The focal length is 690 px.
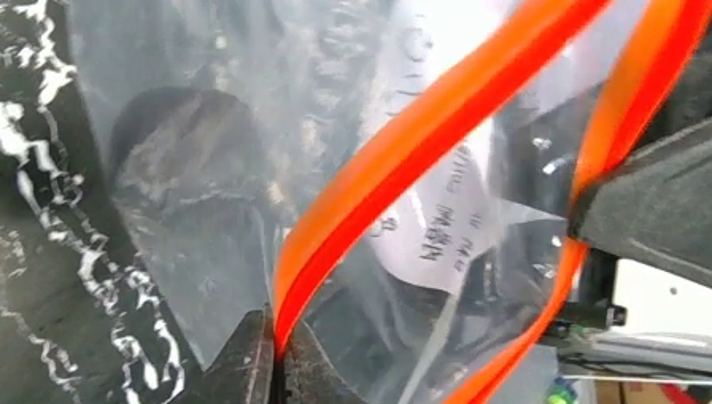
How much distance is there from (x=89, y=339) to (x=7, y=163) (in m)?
0.092

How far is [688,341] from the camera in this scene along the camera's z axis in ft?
1.692

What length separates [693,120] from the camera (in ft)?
0.628

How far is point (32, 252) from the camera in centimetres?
29.5

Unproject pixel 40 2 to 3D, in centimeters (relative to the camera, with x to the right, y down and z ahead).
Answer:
(-14.2, -9.0, 30.0)

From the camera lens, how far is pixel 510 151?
0.167 meters

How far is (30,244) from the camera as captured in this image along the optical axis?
29.4 centimetres

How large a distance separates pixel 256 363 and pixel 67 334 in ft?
0.776

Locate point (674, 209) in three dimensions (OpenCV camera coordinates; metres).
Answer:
(0.065, 0.002, 0.148)

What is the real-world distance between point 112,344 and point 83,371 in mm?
20

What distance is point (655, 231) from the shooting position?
148mm

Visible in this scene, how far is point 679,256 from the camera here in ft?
0.508

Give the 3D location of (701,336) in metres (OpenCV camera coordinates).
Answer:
(0.236, 0.093, 0.489)

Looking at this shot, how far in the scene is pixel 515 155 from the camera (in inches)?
6.60

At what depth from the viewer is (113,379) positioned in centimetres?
32.9
